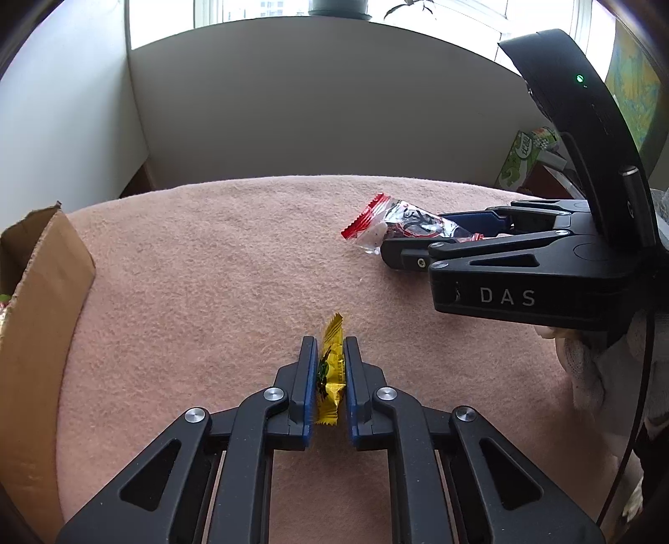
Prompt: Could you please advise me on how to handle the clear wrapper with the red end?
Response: Please grip it gently so that the thin wrapper doesn't tear and whatever may be inside isn't crushed.

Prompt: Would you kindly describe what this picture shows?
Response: A dark gripper holds a small shiny wrapped item above a pink fuzzy surface, while another black device marked "DAS" is near a clear and red wrapper, with a cardboard box at the left.

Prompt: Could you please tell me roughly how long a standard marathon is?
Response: About 42.2 kilometres.

Prompt: Depth to the pink fuzzy blanket at pixel [208, 293], please.
Response: 14.0cm

Prompt: Which is farther away in this picture, the small yellow packet at pixel [330, 376] or the spot at [522, 191]?
Response: The spot at [522, 191]

Prompt: How far into the scene is the pale wall at pixel [314, 117], counting from the camera?
Response: 53.8cm

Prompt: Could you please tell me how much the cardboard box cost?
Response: I'm afraid the photo can't tell me what the box cost.

